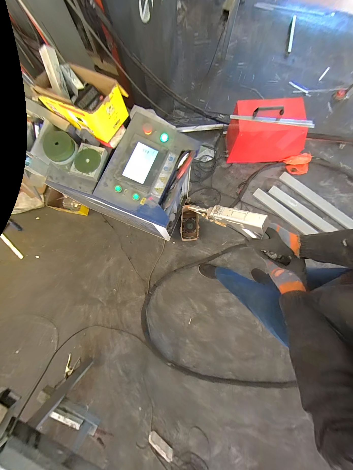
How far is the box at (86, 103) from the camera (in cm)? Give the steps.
Opposite edges: (38, 76), (126, 121)
Actual span ~ 37.1 cm
Span in pixels = sqrt((126 - 38)**2 + (121 - 76)**2) = 99 px
Focal length ~ 160 px
Depth = focal length * actual span / span in pixels = 160 * 37.1 / 99 = 60.0 cm
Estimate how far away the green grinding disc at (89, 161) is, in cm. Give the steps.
Opposite edges: (74, 161), (100, 161)
Actual span ~ 10.3 cm
Span in pixels = 100 - 74 = 26 px
Depth = focal length * actual span / span in pixels = 160 * 10.3 / 26 = 63.4 cm
